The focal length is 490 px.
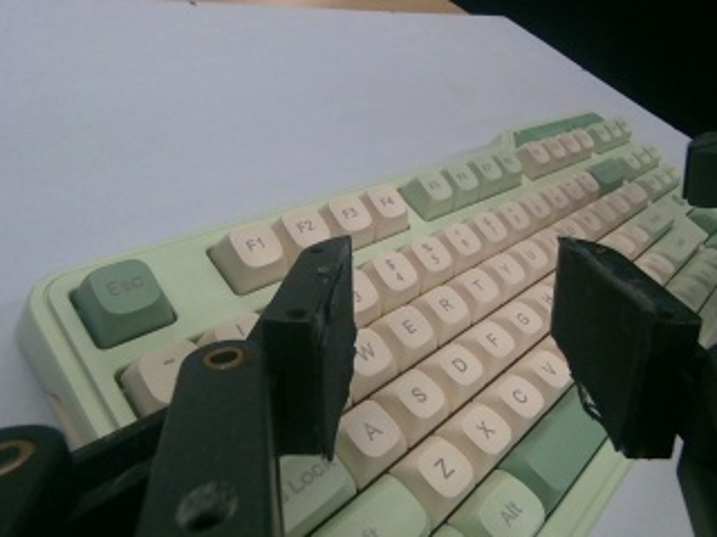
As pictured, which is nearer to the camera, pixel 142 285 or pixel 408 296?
pixel 142 285

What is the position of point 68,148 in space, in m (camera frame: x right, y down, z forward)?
(-0.120, -0.050, 0.215)

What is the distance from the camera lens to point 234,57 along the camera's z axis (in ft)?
1.021

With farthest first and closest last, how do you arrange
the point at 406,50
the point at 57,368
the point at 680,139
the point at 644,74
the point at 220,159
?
the point at 644,74, the point at 680,139, the point at 406,50, the point at 220,159, the point at 57,368

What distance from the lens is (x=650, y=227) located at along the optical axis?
0.246 m

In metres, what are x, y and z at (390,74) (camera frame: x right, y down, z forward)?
(0.025, -0.144, 0.361)

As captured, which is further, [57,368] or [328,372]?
[57,368]

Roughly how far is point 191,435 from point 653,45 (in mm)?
719

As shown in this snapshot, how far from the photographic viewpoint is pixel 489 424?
136mm

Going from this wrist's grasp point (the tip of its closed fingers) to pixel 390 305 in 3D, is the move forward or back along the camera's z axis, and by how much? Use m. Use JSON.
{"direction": "forward", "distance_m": 0.049}

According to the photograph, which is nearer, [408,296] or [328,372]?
[328,372]

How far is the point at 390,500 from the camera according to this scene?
115 mm

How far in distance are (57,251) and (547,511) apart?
0.178m

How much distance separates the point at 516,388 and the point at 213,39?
28.8 centimetres

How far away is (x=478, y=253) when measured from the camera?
0.612 ft

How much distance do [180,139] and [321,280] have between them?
0.182m

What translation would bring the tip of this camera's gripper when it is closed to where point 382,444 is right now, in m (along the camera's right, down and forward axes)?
(-0.015, 0.043, 0.014)

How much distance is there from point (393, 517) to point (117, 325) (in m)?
0.081

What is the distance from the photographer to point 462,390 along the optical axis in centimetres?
14.3

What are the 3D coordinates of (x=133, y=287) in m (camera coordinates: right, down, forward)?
(-0.056, 0.005, 0.129)

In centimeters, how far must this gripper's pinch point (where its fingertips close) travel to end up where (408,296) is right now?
5.4

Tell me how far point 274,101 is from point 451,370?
0.673 feet

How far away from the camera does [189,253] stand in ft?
0.497

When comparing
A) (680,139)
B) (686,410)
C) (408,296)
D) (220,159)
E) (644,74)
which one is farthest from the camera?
(644,74)

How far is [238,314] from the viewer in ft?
0.469

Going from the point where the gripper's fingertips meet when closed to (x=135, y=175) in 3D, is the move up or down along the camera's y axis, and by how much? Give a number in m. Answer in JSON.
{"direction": "up", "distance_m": 0.041}

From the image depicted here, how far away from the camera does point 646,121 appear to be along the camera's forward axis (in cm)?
46.2
